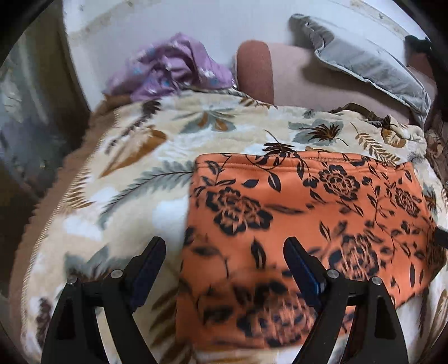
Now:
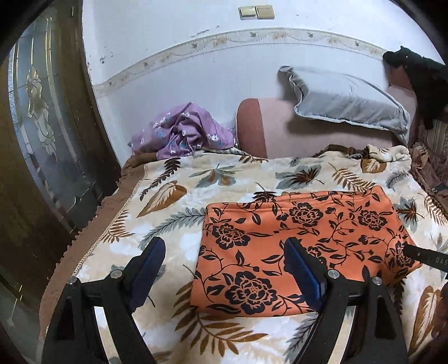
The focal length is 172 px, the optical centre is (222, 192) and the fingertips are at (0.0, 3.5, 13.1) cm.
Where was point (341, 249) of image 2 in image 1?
[388, 239]
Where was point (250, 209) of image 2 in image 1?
[266, 166]
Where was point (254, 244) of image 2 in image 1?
[280, 227]
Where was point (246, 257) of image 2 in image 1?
[269, 252]
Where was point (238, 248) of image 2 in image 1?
[254, 235]
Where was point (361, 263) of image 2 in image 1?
[408, 260]
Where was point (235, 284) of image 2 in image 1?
[254, 306]
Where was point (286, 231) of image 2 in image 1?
[322, 207]
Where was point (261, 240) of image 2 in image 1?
[291, 219]
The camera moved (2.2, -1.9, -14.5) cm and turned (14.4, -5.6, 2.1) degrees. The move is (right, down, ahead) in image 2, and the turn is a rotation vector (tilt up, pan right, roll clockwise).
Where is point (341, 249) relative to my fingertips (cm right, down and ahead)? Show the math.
Match in image 1: (388, 239)
Lens distortion: too large to triangulate
Depth ≈ 24.4 cm
Right of the camera ≈ 21.6 cm
Down from the camera ≈ 10.5 cm
Offset = (right, down, depth) − fingertips = (21.6, 10.5, 24.4) − (0.0, 3.5, 13.1) = (21.6, 7.0, 11.3) cm
Would the fingertips close on that exact spot? no
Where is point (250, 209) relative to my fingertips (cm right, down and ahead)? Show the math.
Match in image 1: (266, 166)
Lens distortion: small
Corrected for the turn = (266, 166) rotated by (-14.4, 5.6, -2.1) degrees = (284, 207)
Parallax in x = 284 − 250 = 34 px
Pixels from centre = 284 − 222 = 62 px
Depth = (focal length × move right − pixels from centre × move ahead) / parallax = (172 × 2.2 − 62 × (-14.5)) / 34 = (378.4 − (-899)) / 34 = 1277.4 / 34 = 37.6 cm
Right of the camera = (x − centre x) × depth / focal length = (250 − 222) × 37.6 / 172 = 6.1 cm
Down from the camera = (y − centre y) × depth / focal length = (209 − 192) × 37.6 / 172 = 3.7 cm
Offset = (right, down, depth) − fingertips = (6.1, 3.7, 37.6) − (0.0, 3.5, 13.1) = (6.1, 0.2, 24.5) cm
Would the fingertips close on that exact spot? no
